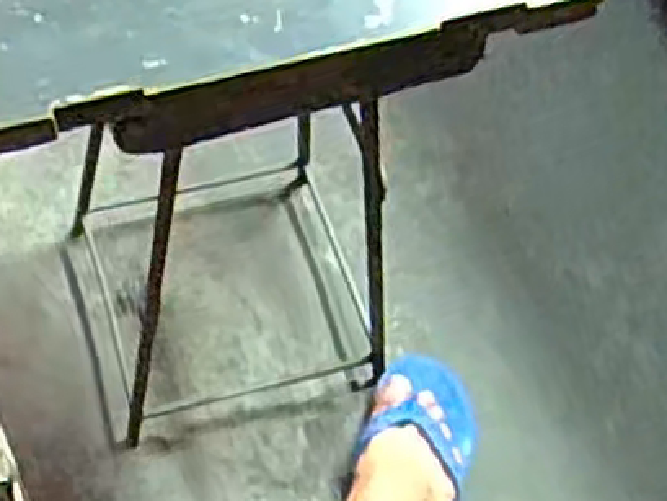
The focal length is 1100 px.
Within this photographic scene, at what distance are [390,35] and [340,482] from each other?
53.6 centimetres

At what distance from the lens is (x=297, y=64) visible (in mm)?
677

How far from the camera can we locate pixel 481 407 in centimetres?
117.0

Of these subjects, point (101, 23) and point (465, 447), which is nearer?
point (101, 23)

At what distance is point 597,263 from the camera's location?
1282mm

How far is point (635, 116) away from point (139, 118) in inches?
34.73

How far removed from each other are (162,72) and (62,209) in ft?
1.998

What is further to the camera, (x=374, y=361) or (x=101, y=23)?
(x=374, y=361)

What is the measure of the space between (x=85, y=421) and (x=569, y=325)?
527mm

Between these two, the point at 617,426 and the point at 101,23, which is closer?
the point at 101,23

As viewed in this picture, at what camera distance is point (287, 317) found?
117.5cm

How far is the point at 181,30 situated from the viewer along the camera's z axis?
0.665 meters

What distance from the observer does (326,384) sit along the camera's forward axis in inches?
44.86

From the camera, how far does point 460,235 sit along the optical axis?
1260 mm

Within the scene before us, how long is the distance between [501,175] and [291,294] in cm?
29.4

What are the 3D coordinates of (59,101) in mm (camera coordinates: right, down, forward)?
(-159, -86, 631)

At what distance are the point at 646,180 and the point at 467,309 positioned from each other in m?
0.292

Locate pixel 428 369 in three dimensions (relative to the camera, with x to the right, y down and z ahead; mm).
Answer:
(91, 119, 1119)

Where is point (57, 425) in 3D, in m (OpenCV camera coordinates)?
(-0.283, 0.179, 1.098)

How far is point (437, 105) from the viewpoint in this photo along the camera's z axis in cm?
130.5

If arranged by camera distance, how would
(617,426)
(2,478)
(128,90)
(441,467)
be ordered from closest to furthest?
(2,478) → (128,90) → (441,467) → (617,426)

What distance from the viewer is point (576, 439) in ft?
3.811

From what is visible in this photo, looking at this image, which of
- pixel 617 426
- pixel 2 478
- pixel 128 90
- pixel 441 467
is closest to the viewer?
pixel 2 478
